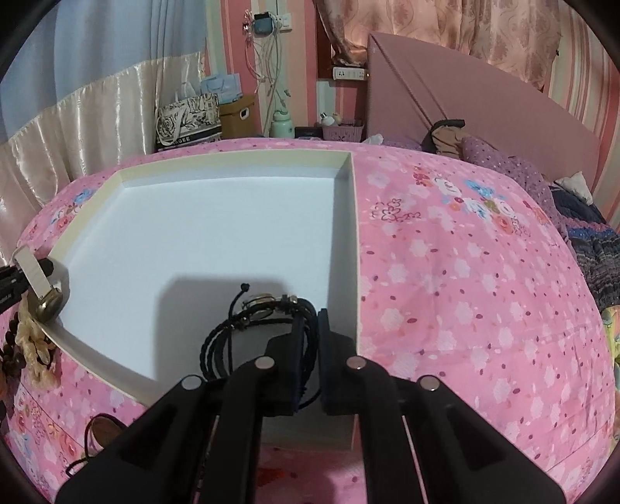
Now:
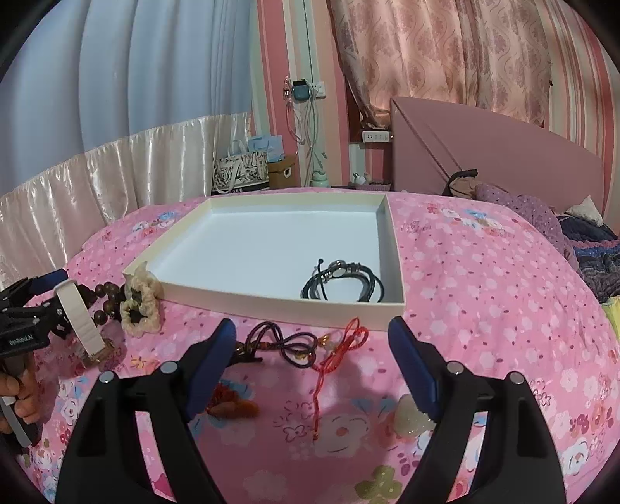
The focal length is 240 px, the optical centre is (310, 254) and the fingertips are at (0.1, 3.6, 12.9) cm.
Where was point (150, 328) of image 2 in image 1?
[49, 386]
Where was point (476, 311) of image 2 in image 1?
[475, 395]
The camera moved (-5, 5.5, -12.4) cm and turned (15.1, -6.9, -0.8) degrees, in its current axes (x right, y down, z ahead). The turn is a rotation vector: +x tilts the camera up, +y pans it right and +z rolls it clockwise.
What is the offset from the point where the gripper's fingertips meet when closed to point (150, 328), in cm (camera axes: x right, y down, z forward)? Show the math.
Match in image 1: (49, 386)
Lens distortion: too large to triangulate
Estimated depth ≈ 19.5 cm
Right of the camera ≈ -16.3 cm
Down from the camera ≈ 7.6 cm
From the fingertips = (right, down, depth) - fingertips = (-16.3, 7.6, 19.5) - (0.1, 3.6, 12.9) = (-16.4, 4.0, 6.6) cm
Between the fingers? no
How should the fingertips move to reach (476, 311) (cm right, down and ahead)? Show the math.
Match in image 1: (475, 395)
Lens distortion: too large to triangulate
Estimated depth ≈ 18.3 cm
Right of the camera ≈ 15.8 cm
Down from the camera ≈ 5.5 cm
From the fingertips = (right, down, depth) - fingertips = (15.8, 5.5, 18.3) - (0.1, 3.6, 12.9) = (15.7, 1.9, 5.4) cm
Between the fingers? no
